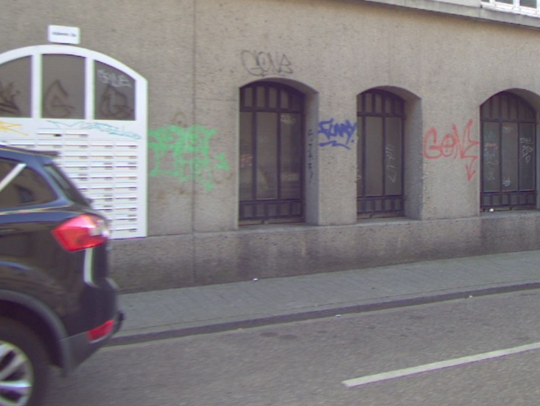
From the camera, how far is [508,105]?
40.2 feet

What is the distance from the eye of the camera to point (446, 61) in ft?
28.9

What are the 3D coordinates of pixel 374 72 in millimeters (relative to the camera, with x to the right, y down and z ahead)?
(1443, -1718, 8290)

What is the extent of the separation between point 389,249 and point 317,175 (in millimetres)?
1495

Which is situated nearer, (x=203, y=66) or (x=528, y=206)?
(x=203, y=66)

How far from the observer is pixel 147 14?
6.82 m

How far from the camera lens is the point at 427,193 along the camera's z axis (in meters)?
8.78

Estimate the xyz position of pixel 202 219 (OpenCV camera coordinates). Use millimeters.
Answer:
(-782, 167, 7292)

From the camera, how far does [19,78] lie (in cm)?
633

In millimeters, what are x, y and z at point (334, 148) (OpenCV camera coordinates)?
(851, -691, 8052)

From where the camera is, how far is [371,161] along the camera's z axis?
1000 cm

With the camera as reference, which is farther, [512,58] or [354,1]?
[512,58]

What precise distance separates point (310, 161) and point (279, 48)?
1.43 meters

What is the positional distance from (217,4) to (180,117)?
1.37 metres

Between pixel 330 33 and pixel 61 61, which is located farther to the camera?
pixel 330 33

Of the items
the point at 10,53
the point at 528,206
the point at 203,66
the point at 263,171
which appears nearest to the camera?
the point at 10,53

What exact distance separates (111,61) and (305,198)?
2.97 meters

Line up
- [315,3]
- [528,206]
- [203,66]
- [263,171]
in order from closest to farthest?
[203,66], [315,3], [263,171], [528,206]

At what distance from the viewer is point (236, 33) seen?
7293mm

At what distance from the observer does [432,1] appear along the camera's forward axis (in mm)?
8439

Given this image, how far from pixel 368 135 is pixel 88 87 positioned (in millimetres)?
4954

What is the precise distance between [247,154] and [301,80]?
1141mm

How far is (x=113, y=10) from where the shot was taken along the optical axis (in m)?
6.68
